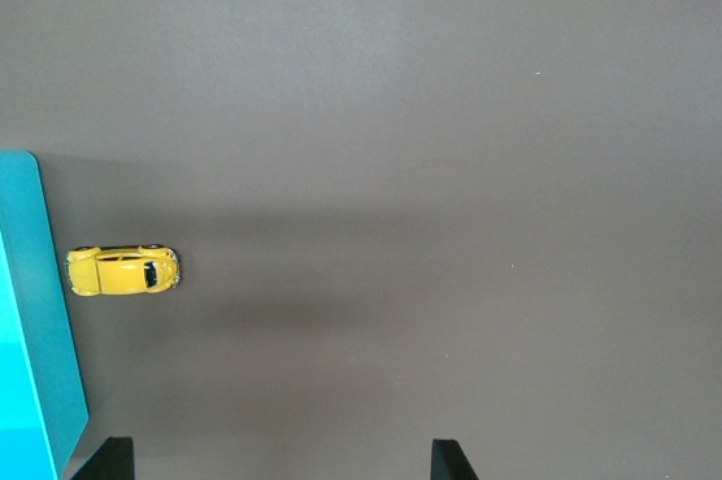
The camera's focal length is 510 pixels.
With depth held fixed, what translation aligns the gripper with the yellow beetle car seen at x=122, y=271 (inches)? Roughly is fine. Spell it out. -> Left seven inches / up one inch.
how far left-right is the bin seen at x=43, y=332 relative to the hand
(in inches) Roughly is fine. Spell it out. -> Left ten inches.
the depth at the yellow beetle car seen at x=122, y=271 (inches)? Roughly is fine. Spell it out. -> Nineteen inches.
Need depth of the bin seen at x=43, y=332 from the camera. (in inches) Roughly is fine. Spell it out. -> Eighteen inches.
